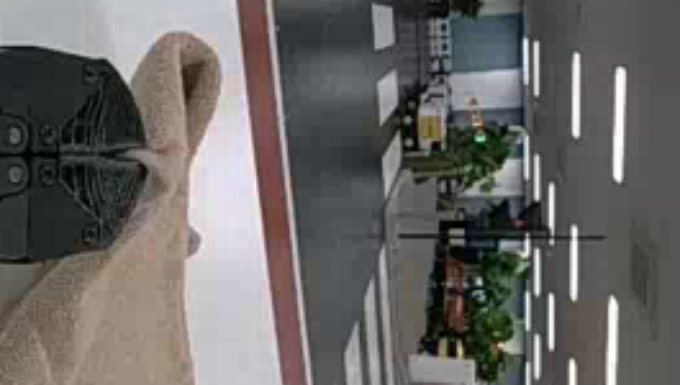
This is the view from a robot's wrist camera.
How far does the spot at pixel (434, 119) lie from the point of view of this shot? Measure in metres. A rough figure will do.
8.75 metres

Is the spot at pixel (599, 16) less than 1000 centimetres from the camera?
Yes

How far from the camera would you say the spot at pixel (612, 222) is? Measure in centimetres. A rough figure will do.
664 centimetres

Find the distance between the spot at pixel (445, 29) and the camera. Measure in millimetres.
13232 millimetres

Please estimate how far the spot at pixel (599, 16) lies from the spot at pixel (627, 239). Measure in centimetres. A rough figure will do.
282 centimetres

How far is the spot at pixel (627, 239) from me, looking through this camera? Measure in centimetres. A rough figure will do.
605 centimetres

